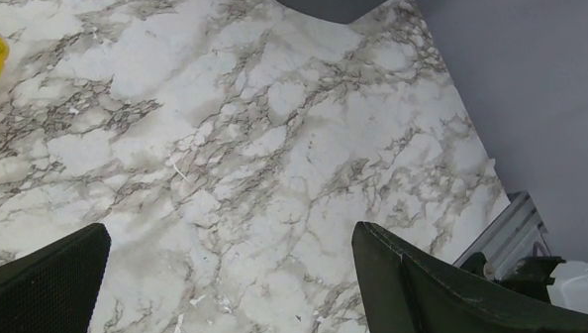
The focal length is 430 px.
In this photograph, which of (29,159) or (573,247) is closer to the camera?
(29,159)

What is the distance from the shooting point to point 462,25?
812mm

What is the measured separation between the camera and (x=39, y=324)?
94mm

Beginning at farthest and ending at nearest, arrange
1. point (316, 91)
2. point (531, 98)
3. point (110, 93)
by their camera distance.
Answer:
point (531, 98)
point (316, 91)
point (110, 93)

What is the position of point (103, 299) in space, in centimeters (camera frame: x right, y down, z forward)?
(-17.4, 12.2, 37.2)

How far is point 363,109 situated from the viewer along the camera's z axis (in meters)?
0.650

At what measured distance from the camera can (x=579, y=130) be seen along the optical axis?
2.478ft

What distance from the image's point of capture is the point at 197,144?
469mm

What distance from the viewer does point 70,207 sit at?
1.228 feet

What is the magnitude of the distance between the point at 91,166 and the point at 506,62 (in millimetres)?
709

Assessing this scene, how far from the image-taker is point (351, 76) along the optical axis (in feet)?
2.140

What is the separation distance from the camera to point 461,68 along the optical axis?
84.3 cm

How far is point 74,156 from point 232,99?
195 millimetres

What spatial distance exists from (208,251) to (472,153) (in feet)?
1.788

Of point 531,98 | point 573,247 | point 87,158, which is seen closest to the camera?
point 87,158

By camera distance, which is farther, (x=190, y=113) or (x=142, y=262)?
(x=190, y=113)

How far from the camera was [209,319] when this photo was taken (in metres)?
0.428

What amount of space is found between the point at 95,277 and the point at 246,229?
350 mm

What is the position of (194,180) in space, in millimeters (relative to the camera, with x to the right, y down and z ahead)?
(-108, 16, 456)

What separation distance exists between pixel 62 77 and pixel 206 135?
6.22 inches

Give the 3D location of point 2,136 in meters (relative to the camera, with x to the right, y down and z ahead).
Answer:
(-0.257, -0.027, 0.354)

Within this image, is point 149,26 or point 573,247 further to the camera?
point 573,247

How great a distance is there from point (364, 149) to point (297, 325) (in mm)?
267
